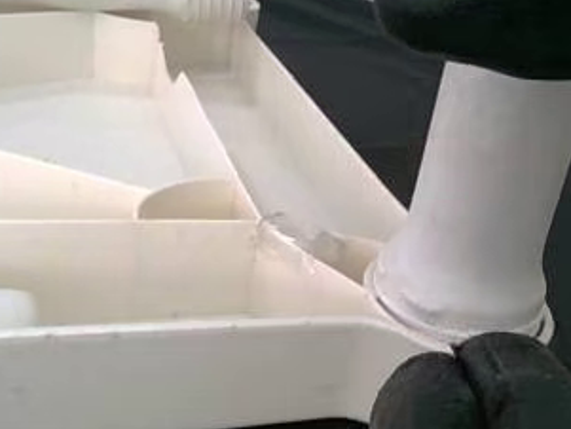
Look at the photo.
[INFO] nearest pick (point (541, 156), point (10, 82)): Point (541, 156).
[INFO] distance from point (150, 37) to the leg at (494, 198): 9.9 in.
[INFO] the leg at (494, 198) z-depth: 7.5 in.
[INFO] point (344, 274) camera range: 8.8 in.
